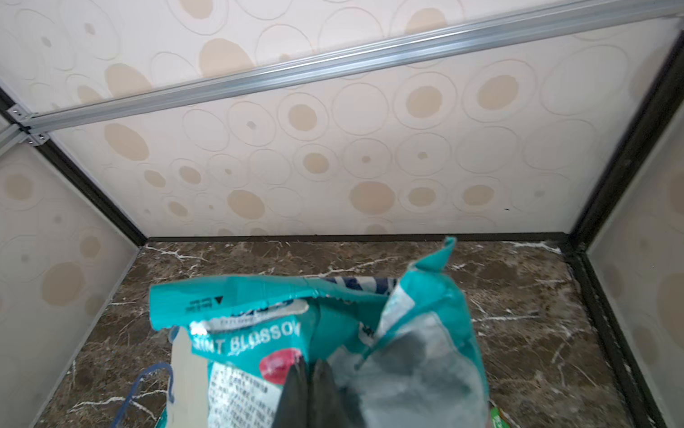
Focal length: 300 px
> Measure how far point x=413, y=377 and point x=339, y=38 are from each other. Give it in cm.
49 cm.
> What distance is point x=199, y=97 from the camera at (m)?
0.53 m.
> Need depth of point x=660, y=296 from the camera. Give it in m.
0.53 m.
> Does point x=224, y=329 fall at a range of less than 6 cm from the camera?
No.
